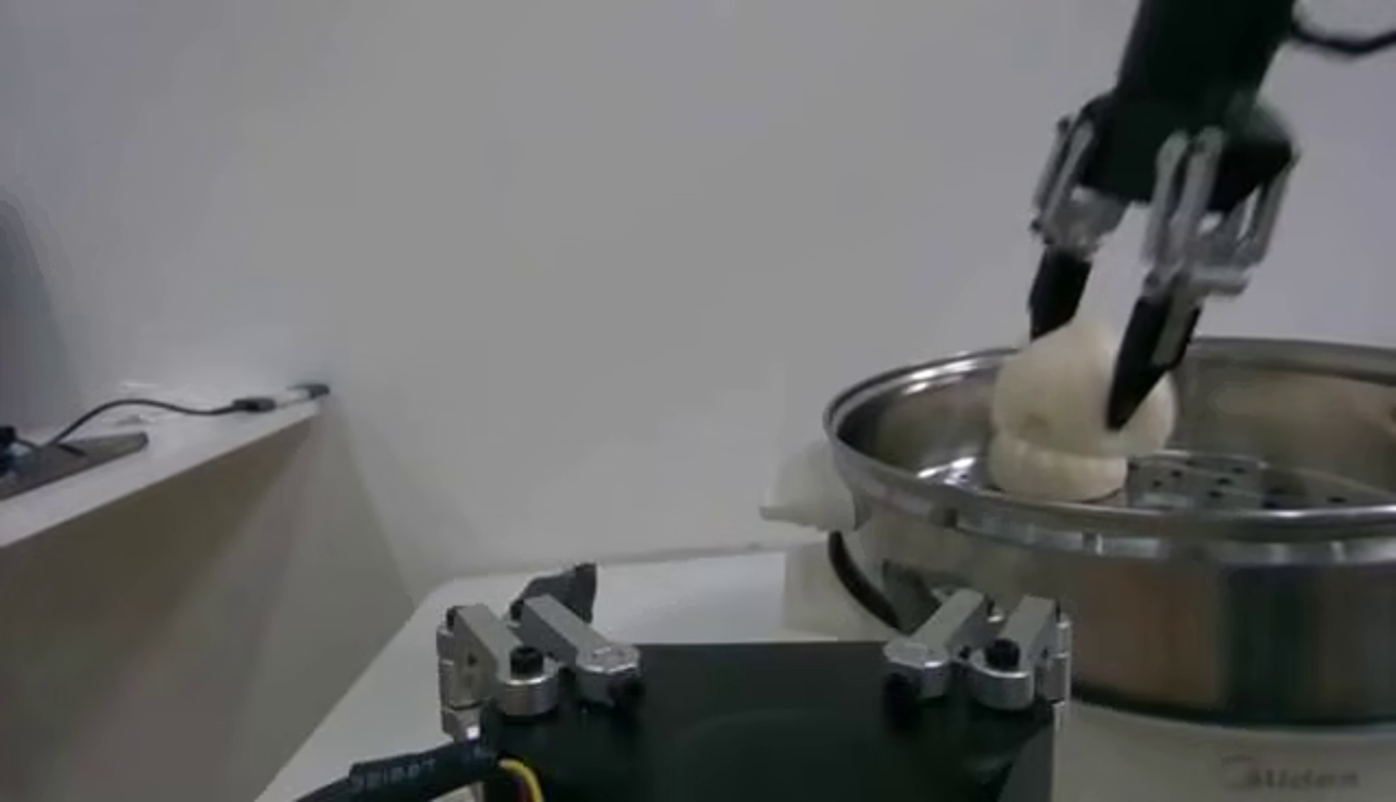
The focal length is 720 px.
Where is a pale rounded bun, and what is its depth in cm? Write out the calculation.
Location: (1054, 378)
Opposite edges: (1076, 454), (1098, 323)
Apparent span = sqrt((1098 - 1076)^2 + (454 - 323)^2) = 133 px
Real span: about 5.7 cm
Depth = focal length * real span / apparent span = 720 * 5.7 / 133 = 30.9 cm
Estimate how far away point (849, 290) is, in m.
0.66
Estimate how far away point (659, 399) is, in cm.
69.7
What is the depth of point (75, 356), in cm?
71.3
